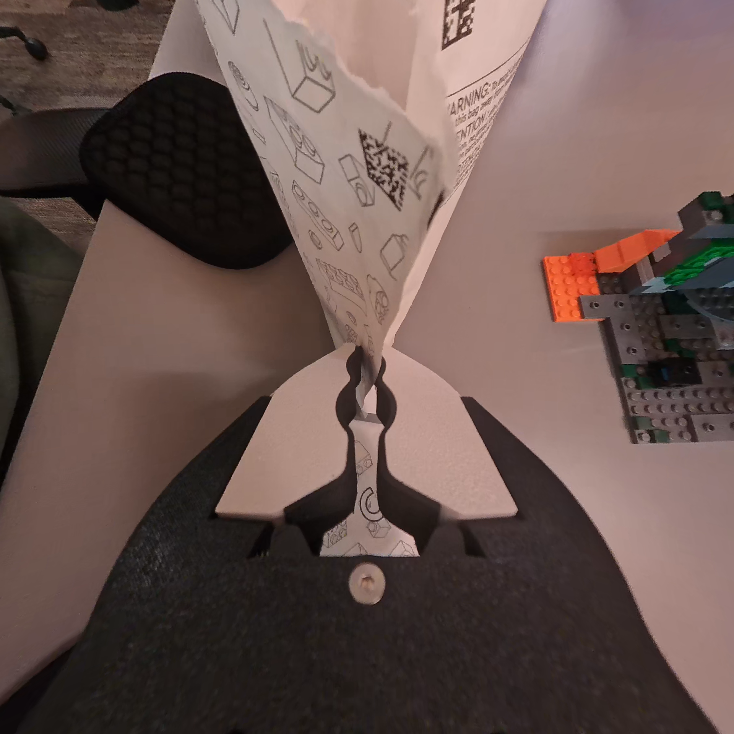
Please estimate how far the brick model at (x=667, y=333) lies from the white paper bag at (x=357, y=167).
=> 236mm
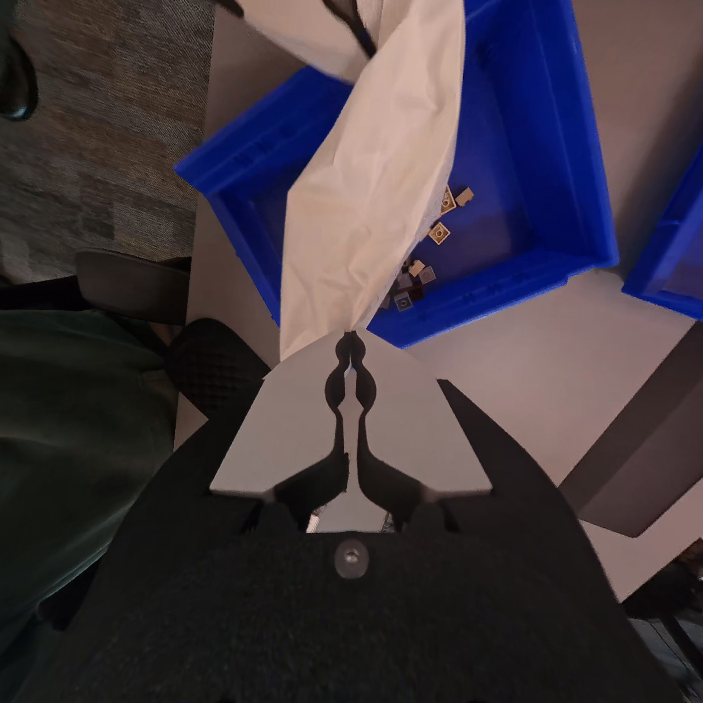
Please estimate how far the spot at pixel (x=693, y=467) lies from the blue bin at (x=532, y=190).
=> 402mm
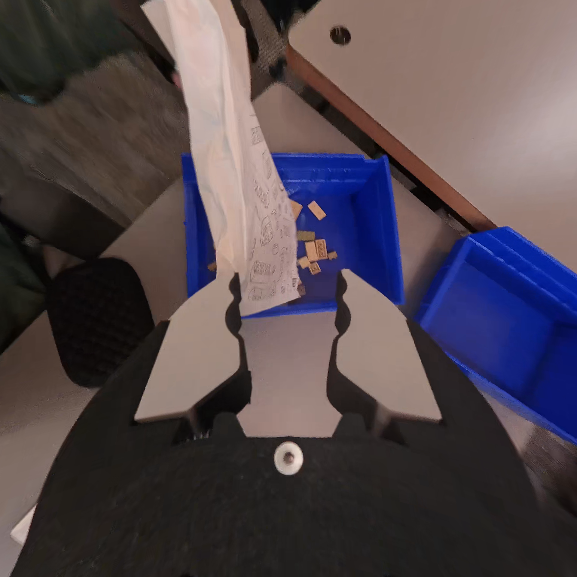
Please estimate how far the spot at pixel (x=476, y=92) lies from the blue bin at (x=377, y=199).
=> 287mm
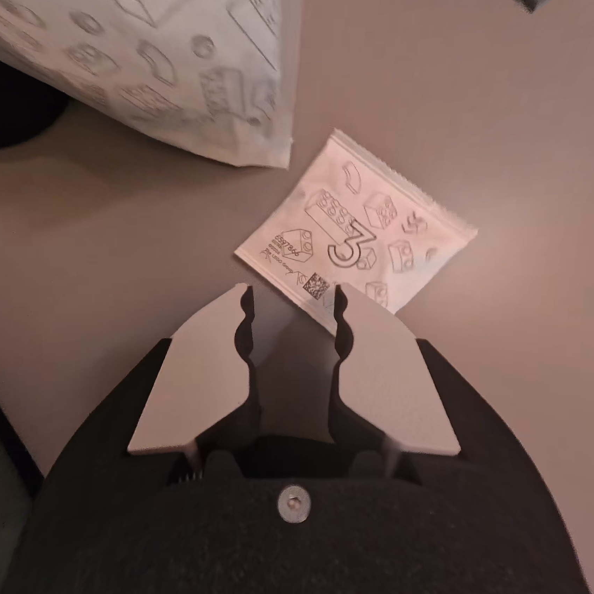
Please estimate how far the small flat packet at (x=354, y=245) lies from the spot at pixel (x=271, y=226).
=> 48mm
